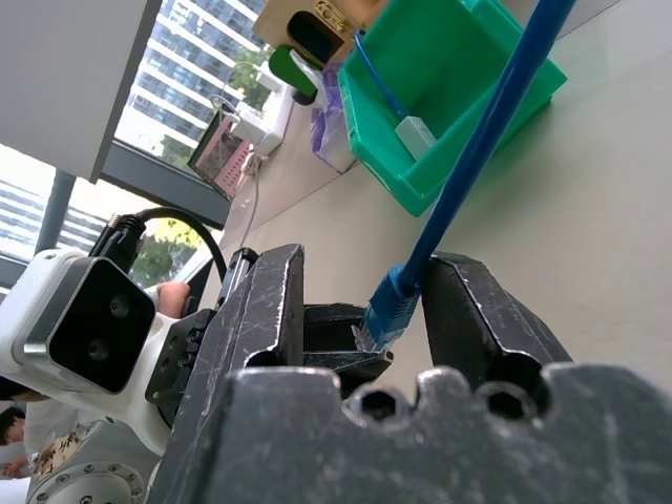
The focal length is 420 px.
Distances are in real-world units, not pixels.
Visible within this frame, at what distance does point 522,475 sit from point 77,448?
0.782ft

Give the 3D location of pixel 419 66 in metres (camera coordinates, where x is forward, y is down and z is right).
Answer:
(0.367, -0.164, 0.079)

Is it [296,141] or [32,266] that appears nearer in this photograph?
[32,266]

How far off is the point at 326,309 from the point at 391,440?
12.4 cm

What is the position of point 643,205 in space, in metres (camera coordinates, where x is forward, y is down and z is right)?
(0.187, -0.021, 0.142)

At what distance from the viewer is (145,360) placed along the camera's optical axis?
17.4 centimetres

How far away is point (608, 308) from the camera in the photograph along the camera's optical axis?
0.597ft

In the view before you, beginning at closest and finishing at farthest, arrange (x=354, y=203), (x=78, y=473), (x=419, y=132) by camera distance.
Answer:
(x=78, y=473)
(x=419, y=132)
(x=354, y=203)

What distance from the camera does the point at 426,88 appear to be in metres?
0.378

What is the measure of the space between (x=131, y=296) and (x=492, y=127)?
0.483ft

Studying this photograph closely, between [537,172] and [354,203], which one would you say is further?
[354,203]

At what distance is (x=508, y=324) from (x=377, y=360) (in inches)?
2.63

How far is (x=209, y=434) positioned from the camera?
0.045 meters

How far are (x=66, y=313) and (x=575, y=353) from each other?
0.672 feet

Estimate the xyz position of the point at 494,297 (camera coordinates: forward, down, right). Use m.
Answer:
(0.073, 0.008, 0.029)

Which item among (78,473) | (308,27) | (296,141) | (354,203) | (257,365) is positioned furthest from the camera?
(296,141)

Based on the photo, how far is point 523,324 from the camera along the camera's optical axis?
67 millimetres

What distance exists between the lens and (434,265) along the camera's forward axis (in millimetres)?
89

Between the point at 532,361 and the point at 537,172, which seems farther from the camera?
the point at 537,172

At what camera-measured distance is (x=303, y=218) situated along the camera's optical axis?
0.527 m

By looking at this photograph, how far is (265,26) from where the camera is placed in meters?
0.534

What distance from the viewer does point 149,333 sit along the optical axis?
180mm
